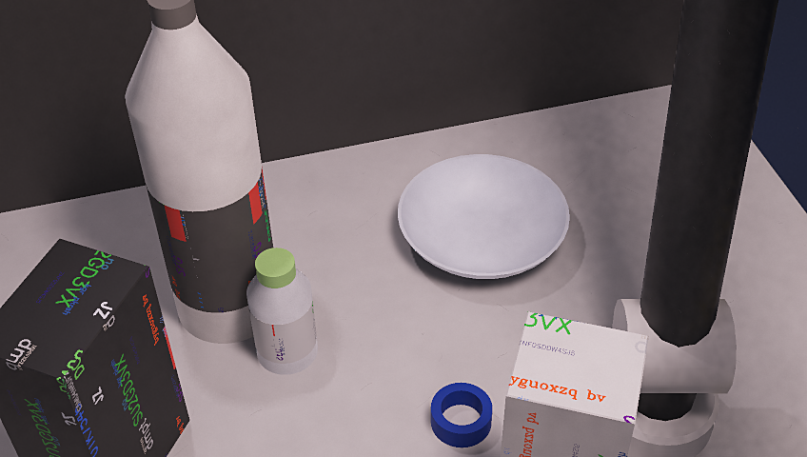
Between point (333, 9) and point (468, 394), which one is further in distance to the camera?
point (333, 9)

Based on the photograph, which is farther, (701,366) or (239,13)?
(239,13)

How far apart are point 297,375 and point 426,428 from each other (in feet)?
0.382

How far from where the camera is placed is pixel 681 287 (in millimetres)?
738

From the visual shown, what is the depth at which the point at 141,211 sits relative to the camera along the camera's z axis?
1.033 meters

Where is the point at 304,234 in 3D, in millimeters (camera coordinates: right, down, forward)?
(-90, 6, 1010)

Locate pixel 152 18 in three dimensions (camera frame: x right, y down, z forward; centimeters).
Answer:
(-16.5, -13.8, 73.2)

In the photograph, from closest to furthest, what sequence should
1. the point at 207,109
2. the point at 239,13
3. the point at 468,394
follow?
the point at 207,109, the point at 468,394, the point at 239,13

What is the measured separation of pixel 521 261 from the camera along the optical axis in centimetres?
97.3

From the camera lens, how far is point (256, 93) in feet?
3.339

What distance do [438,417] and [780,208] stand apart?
40.3 cm

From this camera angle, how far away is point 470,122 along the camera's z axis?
1.114 metres

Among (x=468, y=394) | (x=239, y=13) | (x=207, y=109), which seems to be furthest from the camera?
(x=239, y=13)

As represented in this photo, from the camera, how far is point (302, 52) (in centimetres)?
99.9

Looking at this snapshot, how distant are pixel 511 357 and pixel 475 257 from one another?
111 millimetres

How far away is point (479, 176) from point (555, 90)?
14.6cm

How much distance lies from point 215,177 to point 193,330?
18.2 centimetres

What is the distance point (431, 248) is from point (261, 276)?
0.657ft

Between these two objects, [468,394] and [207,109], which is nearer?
[207,109]

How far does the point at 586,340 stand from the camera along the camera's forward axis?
0.667 m

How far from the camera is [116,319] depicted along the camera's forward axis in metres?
0.719

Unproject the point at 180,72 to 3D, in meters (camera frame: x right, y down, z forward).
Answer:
(-0.150, -0.104, 0.745)

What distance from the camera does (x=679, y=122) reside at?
2.228ft
